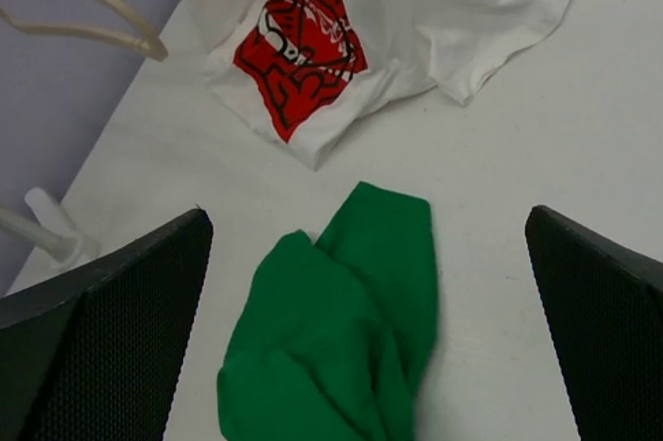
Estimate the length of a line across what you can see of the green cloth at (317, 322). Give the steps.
Real span ≈ 17.7 cm
Opposite edges: (239, 322), (436, 322)
Span in pixels = 436 - 239 = 197 px
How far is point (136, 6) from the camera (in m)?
0.971
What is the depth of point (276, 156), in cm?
65.1
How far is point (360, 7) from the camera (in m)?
0.527
